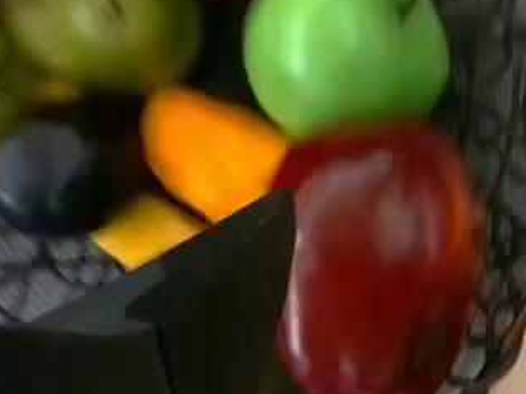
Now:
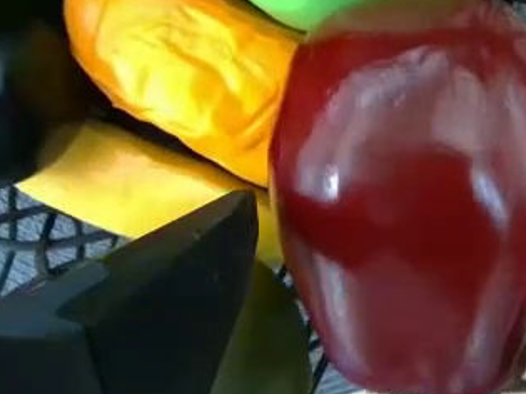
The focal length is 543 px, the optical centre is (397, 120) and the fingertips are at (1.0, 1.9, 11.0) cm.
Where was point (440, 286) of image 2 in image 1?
[364, 314]
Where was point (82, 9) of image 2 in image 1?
[152, 124]
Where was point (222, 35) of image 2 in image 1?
[240, 145]
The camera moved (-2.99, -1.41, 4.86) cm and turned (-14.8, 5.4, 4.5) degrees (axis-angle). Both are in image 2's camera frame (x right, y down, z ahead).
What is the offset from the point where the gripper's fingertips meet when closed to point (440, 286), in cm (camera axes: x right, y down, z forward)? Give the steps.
Match in image 1: (364, 314)
Lens distortion: small
With the camera's turn undone = (364, 314) rotated by (14.8, -5.4, -4.5) degrees = (325, 171)
Parallax in x = 325 - 440 = -115 px
Pixels from centre = 325 - 397 = -72 px
Depth = (focal length × move right - pixels from centre × move ahead) / parallax = (543 × (-2.99) - (-72) × 4.86) / (-115) = (-1623.57 - (-349.92)) / (-115) = -1273.65 / (-115) = 11.1 cm
Right of the camera = (x - centre x) × depth / focal length = (440 - 397) × 11.1 / 543 = 0.9 cm
Down from the camera = (y - centre y) × depth / focal length = (286 - 120) × 11.1 / 543 = 3.4 cm
From the fingertips = (right, down, depth) - fingertips = (0.9, 3.4, 11.1) - (1.0, 1.9, 11.0) = (-0.1, 1.5, 0.1) cm
If I closed now, would that point be between the fingertips? maybe
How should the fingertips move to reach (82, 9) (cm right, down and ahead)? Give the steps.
Match in image 1: (152, 124)
Lens distortion: small, but the point shifts too little to triangulate reliably
Estimated depth ≈ 14.6 cm
Right of the camera = (x - centre x) × depth / focal length = (82 - 397) × 14.6 / 543 = -8.5 cm
Down from the camera = (y - centre y) × depth / focal length = (9 - 120) × 14.6 / 543 = -3.0 cm
From the fingertips = (right, down, depth) - fingertips = (-8.5, -3.0, 14.6) - (1.0, 1.9, 11.0) = (-9.5, -4.9, 3.6) cm
If I closed now, would that point be between the fingertips? no
